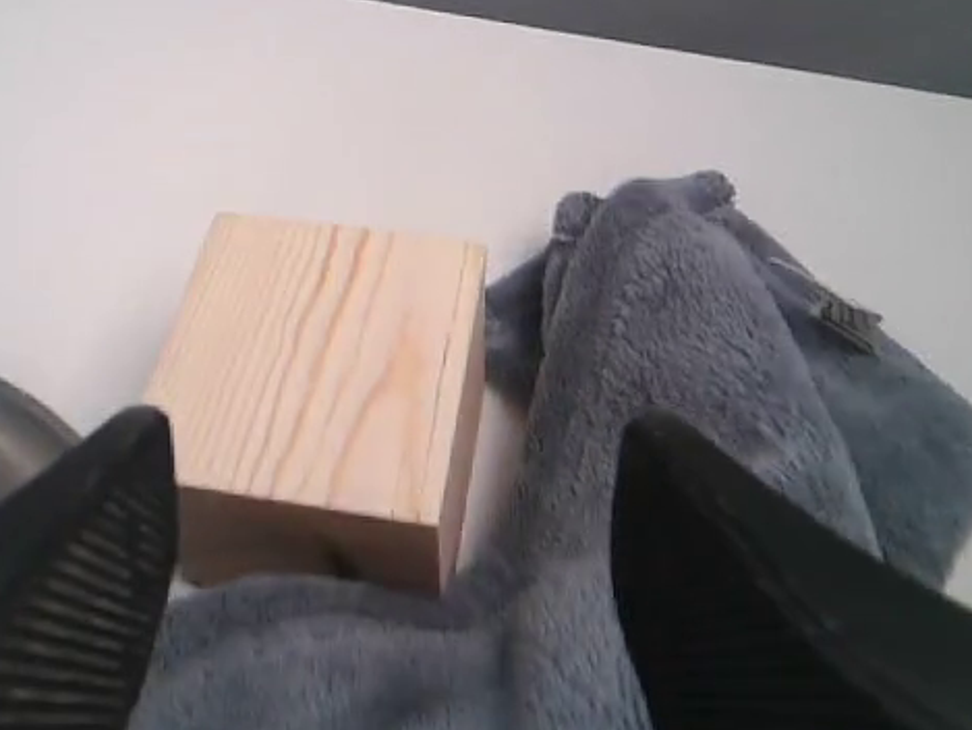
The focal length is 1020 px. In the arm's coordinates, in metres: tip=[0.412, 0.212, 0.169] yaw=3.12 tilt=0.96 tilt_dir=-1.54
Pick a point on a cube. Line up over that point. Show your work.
Cube: at (326, 386)
Spot straight below the gripper: (420, 725)
Offset right in the image: about -0.021 m
Offset up in the image: about 0.071 m
Image right, in the arm's axes = (cos(yaw), sin(yaw)) = (cos(3.12), sin(3.12)) = (-1.000, 0.022)
Image up, in the arm's axes = (-sin(yaw), cos(yaw)) = (-0.022, -1.000)
Move = offset right * image right + offset up * image up = -0.021 * (-1.000, 0.022) + 0.071 * (-0.022, -1.000) = (0.019, -0.071) m
Target = tip + move = (0.412, 0.212) + (0.019, -0.071) = (0.431, 0.141) m
Distance to move = sqrt(0.019^2 + (-0.071)^2) = 0.073 m
Already lined up (within 0.02 m)? 0.073 >= 0.02, so no
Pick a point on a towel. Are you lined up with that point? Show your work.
Towel: at (678, 337)
Spot straight below the gripper: (420, 725)
Offset right in the image: about 0.073 m
Offset up in the image: about 0.100 m
Image right, in the arm's axes = (cos(yaw), sin(yaw)) = (cos(3.12), sin(3.12)) = (-1.000, 0.022)
Image up, in the arm's axes = (-sin(yaw), cos(yaw)) = (-0.022, -1.000)
Move = offset right * image right + offset up * image up = 0.073 * (-1.000, 0.022) + 0.100 * (-0.022, -1.000) = (-0.075, -0.098) m
Target = tip + move = (0.412, 0.212) + (-0.075, -0.098) = (0.337, 0.114) m
Distance to move = sqrt((-0.075)^2 + (-0.098)^2) = 0.123 m
Lined up (within 0.02 m)? 0.123 >= 0.02, so no
